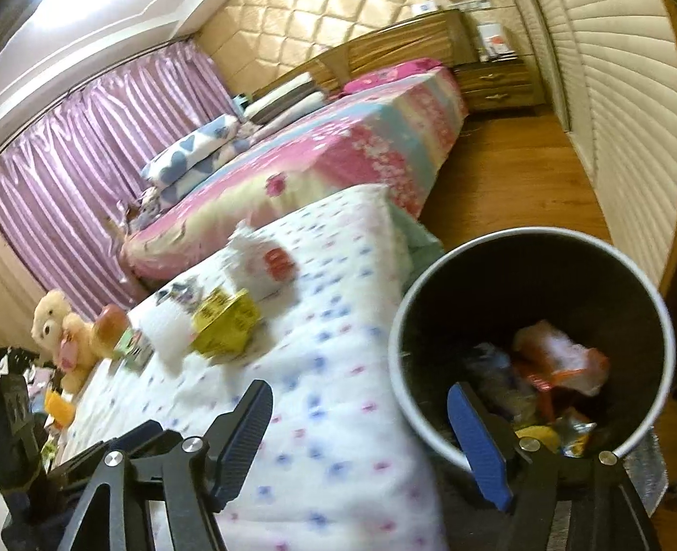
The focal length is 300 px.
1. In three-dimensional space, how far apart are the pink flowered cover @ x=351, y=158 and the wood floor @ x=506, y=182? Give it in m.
Close to 0.785 m.
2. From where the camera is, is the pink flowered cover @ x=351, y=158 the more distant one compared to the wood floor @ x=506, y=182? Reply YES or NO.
NO
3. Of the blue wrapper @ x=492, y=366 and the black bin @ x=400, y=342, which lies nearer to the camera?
Going with the black bin.
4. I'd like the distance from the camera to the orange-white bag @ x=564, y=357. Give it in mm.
About 202 mm.
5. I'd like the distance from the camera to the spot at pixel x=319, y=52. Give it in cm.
I'd say 222.3 cm.
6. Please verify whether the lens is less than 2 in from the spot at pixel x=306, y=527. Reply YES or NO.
NO
